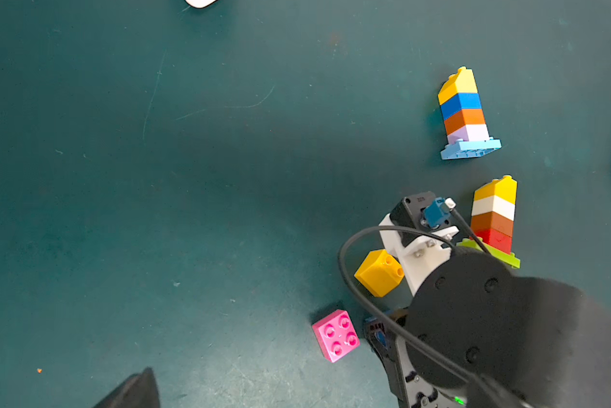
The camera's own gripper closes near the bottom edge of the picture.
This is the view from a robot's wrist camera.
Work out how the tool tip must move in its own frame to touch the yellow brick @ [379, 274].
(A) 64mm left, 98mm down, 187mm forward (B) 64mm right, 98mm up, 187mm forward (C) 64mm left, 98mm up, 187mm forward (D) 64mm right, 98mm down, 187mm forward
(D)
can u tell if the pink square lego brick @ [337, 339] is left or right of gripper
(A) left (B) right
(B)
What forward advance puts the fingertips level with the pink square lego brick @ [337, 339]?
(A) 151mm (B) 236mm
(A)
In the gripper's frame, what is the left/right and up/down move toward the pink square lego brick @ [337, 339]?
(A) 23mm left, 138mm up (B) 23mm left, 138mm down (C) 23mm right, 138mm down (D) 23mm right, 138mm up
(C)
